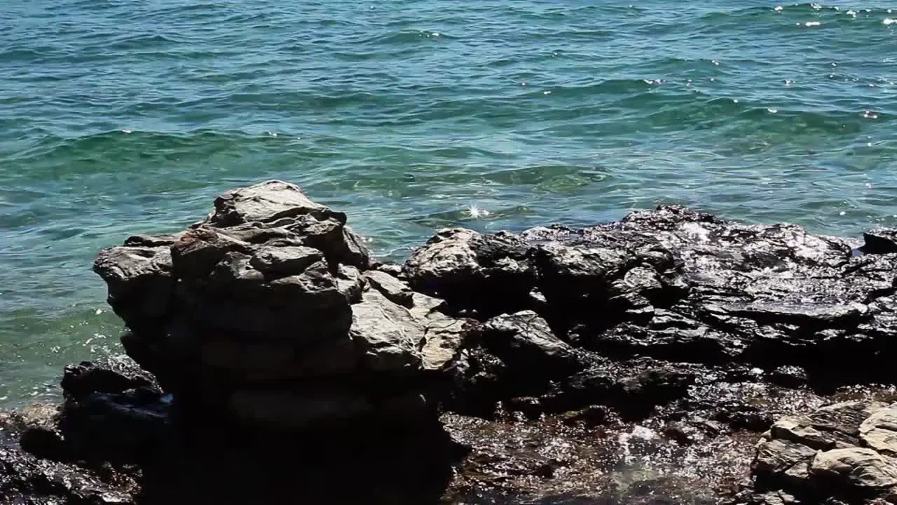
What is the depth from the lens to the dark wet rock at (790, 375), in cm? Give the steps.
Opposite edges: (767, 375), (808, 379)
True size across the line of sight ≈ 33.3 cm
Apparent size = √((808 − 767)² + (379 − 375)²) = 41 px
Focal length ≈ 1150 px
Depth = focal length × true size / apparent size = 1150 × 33.3 / 41 = 934.0 cm
